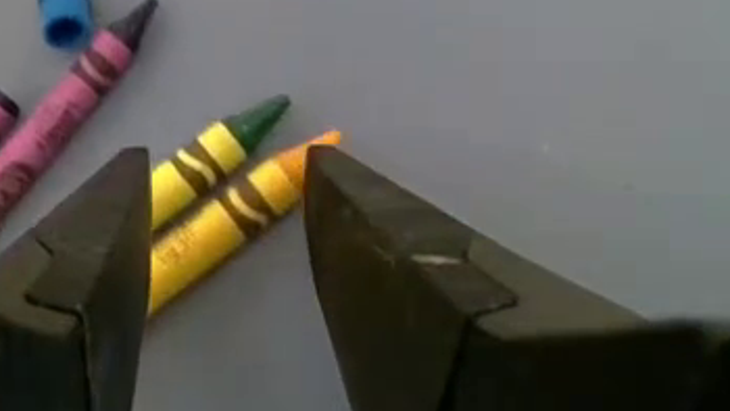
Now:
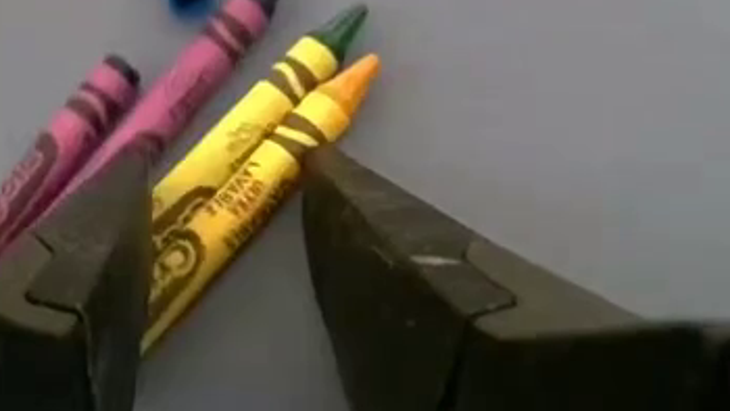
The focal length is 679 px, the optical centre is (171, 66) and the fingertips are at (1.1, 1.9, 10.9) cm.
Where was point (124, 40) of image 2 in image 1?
[7, 70]
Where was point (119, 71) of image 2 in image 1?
out of view
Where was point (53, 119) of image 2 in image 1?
out of view
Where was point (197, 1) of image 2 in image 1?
[69, 39]
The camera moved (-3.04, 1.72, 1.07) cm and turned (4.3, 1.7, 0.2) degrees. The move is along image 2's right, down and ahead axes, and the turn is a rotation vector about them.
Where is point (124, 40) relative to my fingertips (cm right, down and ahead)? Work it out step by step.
In image 1: (7, 70)
Lens distortion: small
With the camera's turn undone = (7, 70) rotated by (-4.3, -1.7, -0.2) degrees = (-15, 122)
Shift in x = -15 - 124 = -139 px
Pixels from centre = -15 - 171 = -186 px
Depth = (focal length * move right - pixels from centre * move ahead) / shift = (679 * (-3.04) - (-186) * 1.07) / (-139) = (-2064.16 - (-199.02)) / (-139) = -1865.14 / (-139) = 13.4 cm
Right of the camera = (x - centre x) * depth / focal length = (124 - 171) * 13.4 / 679 = -0.9 cm
Down from the camera = (y - centre y) * depth / focal length = (40 - 66) * 13.4 / 679 = -0.5 cm
From the fingertips = (right, down, depth) - fingertips = (-0.9, -0.5, 13.4) - (1.1, 1.9, 10.9) = (-2.0, -2.4, 2.5) cm
Would closing now pinch that exact spot? no
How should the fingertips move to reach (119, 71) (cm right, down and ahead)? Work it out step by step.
In image 1: out of view, so can't triangulate
Estimated depth ~ 12.6 cm
Right of the camera = (x - centre x) * depth / focal length = (119 - 171) * 12.6 / 679 = -1.0 cm
Down from the camera = (y - centre y) * depth / focal length = (71 - 66) * 12.6 / 679 = 0.1 cm
From the fingertips = (right, down, depth) - fingertips = (-1.0, 0.1, 12.6) - (1.1, 1.9, 10.9) = (-2.1, -1.8, 1.7) cm
Would closing now pinch that exact spot? no
